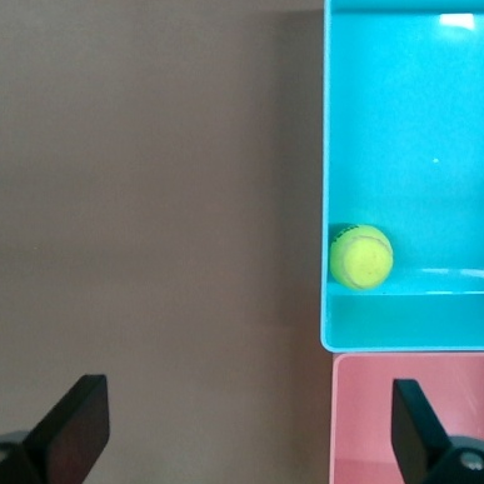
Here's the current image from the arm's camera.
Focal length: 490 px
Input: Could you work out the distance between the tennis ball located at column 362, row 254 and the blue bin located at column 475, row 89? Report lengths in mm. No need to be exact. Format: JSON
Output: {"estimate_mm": 203}
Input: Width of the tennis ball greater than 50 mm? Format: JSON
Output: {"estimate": true}
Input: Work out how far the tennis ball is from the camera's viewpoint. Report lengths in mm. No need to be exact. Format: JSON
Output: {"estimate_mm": 473}
